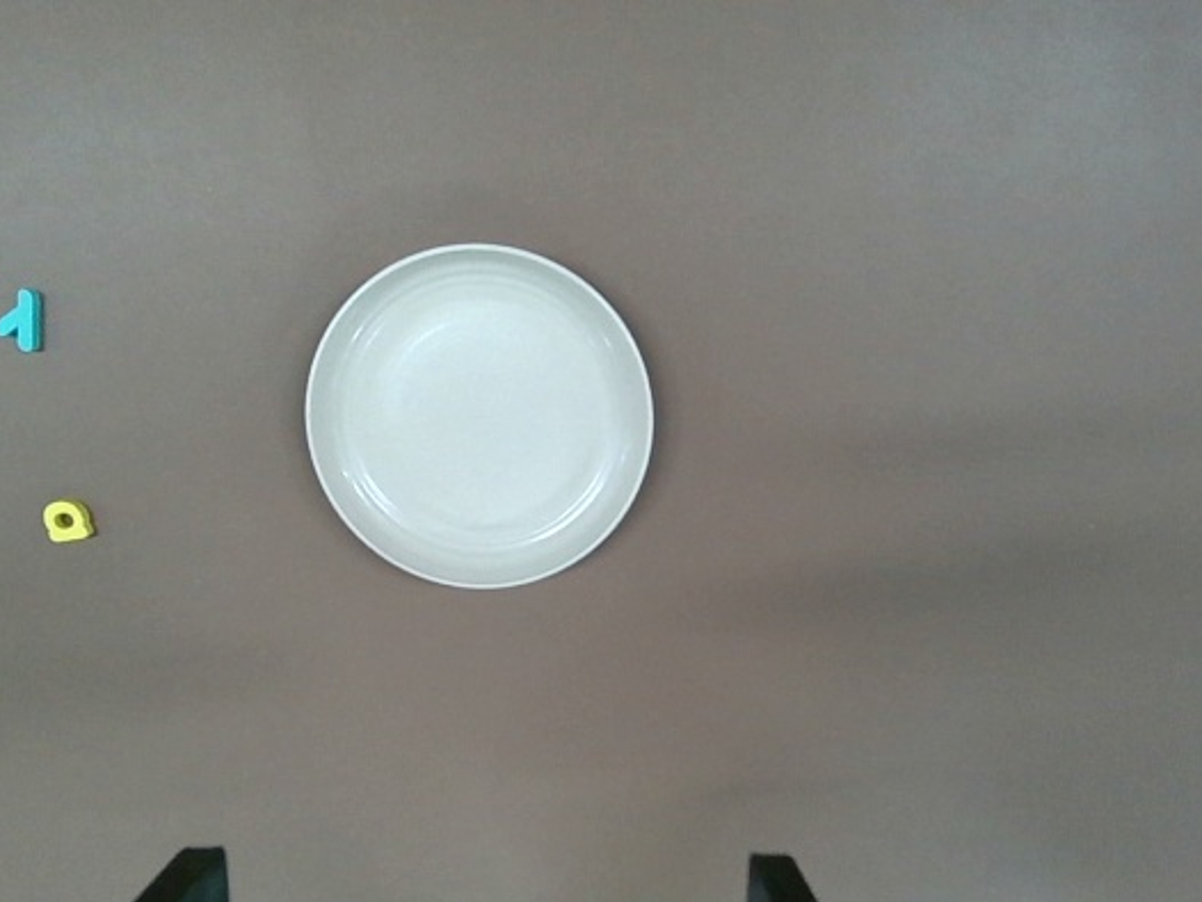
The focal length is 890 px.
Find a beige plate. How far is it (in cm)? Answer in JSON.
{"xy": [481, 416], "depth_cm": 52.6}
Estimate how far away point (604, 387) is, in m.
0.516
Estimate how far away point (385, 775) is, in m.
0.607
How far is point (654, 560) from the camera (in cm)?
55.9
